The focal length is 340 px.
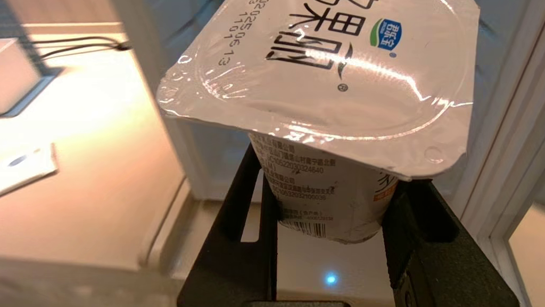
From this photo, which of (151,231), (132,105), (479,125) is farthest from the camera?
(132,105)

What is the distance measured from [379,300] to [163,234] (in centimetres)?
27.4

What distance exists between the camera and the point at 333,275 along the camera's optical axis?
0.405m

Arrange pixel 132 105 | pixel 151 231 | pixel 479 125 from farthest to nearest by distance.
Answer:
pixel 132 105 > pixel 151 231 > pixel 479 125

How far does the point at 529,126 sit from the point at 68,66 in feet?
3.132

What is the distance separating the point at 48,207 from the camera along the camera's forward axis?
54.2 cm

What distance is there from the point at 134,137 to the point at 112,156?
0.174 feet

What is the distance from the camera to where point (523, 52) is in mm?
232

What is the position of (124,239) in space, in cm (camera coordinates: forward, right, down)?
(48.1, -19.8, 11.5)

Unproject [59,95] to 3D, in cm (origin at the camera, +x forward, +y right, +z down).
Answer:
(78.4, -45.9, -12.6)

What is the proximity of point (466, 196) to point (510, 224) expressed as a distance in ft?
0.152

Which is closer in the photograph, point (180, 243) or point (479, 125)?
point (479, 125)

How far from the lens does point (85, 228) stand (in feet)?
1.650

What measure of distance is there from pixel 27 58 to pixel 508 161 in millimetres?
918

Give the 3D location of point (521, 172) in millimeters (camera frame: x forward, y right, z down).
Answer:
(268, 203, 16)

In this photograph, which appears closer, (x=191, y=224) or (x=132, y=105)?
(x=191, y=224)

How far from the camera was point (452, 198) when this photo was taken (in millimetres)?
381

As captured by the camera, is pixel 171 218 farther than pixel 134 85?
No

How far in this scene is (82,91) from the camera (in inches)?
30.90

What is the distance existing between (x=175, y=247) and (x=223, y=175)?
11.1cm

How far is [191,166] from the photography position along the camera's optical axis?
44.2 centimetres

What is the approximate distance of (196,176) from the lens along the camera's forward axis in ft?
1.498

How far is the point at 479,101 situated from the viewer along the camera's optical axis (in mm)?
314
